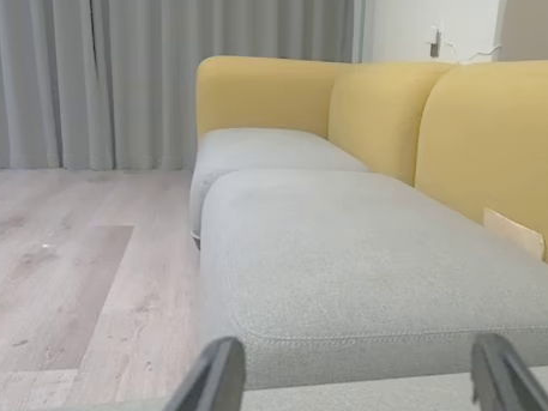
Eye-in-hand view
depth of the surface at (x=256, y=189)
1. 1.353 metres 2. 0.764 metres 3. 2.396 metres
1.
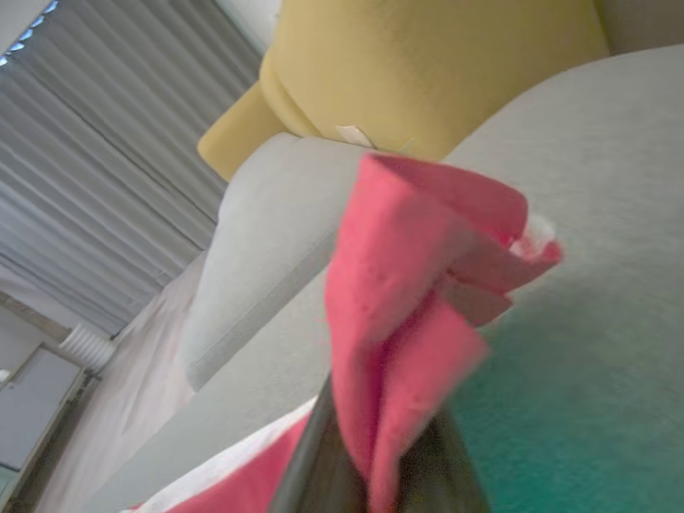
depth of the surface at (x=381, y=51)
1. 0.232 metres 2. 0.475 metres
2.
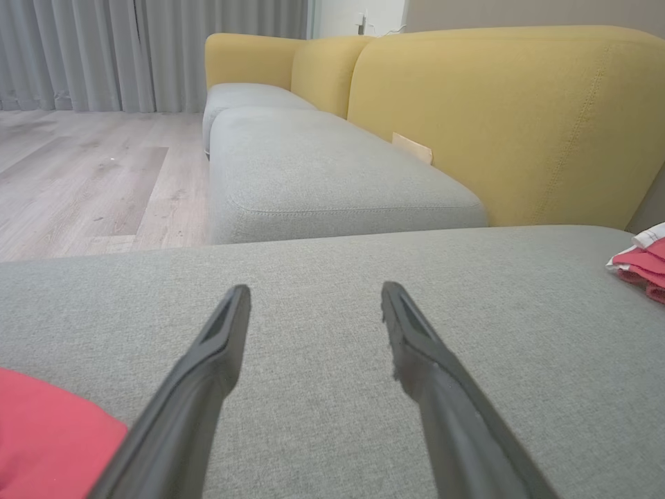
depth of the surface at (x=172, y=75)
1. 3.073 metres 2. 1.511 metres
1.
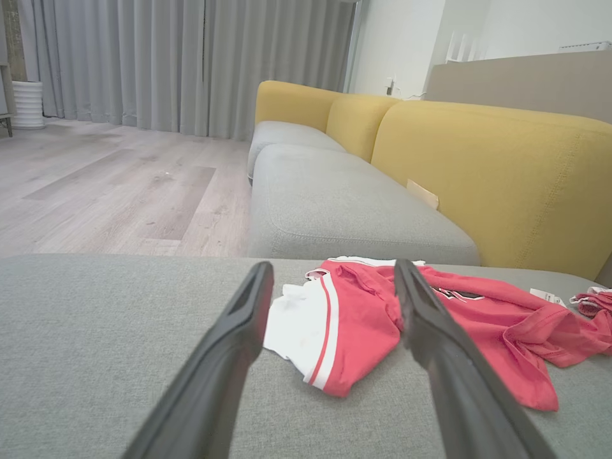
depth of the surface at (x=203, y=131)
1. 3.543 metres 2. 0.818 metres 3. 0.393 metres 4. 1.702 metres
1.
